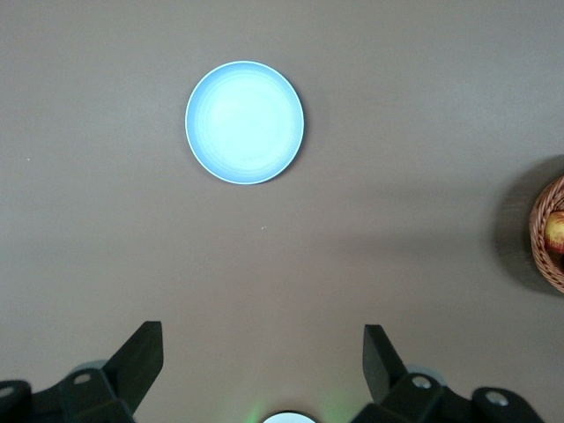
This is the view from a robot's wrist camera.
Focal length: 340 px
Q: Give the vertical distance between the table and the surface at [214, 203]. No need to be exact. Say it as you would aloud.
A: Zero millimetres.
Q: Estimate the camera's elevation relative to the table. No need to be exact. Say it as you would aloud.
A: Six hundred millimetres.
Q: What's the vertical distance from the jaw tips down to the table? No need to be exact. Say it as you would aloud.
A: Four hundred fifty-three millimetres.
